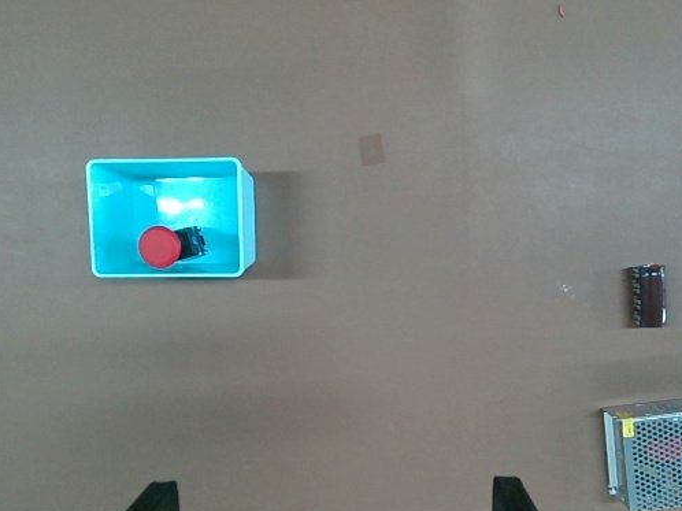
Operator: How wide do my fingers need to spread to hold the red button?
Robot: 1.5 in
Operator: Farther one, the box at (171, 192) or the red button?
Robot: the box
